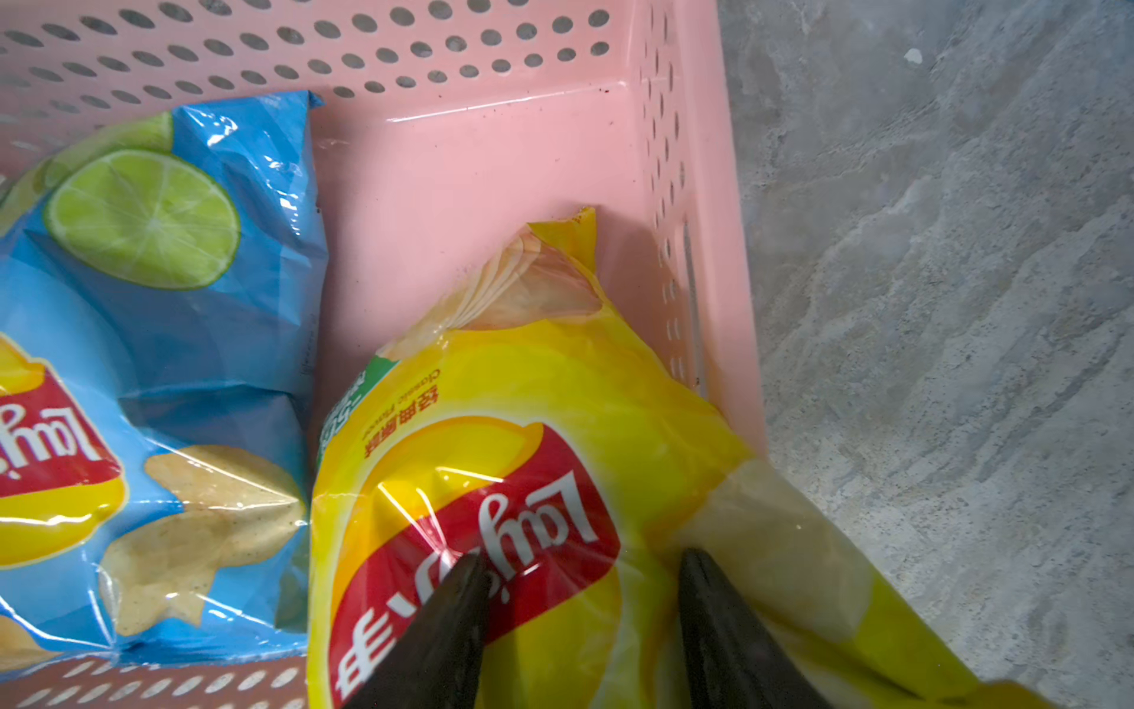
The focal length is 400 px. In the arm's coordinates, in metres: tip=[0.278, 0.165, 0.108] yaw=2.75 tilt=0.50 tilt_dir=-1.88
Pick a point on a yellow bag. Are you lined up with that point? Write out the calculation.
Yellow bag: pixel (553, 399)
Where the gripper would land: (579, 577)
Offset right in the picture ~ -0.005 m
Offset up in the picture ~ 0.040 m
Picture right, in the arm's axes = (cos(yaw), sin(yaw)) = (cos(2.75), sin(2.75)) = (-0.924, 0.382)
Picture up, in the arm's axes = (-sin(yaw), cos(yaw)) = (-0.382, -0.924)
Move = offset right * picture right + offset up * picture up = -0.005 * (-0.924, 0.382) + 0.040 * (-0.382, -0.924) = (-0.011, -0.039) m
New position = tip + move = (0.278, 0.165) + (-0.011, -0.039) = (0.267, 0.126) m
Length of the move = sqrt((-0.011)**2 + (-0.039)**2) = 0.041 m
Lined up (within 0.02 m)? 0.041 >= 0.02, so no
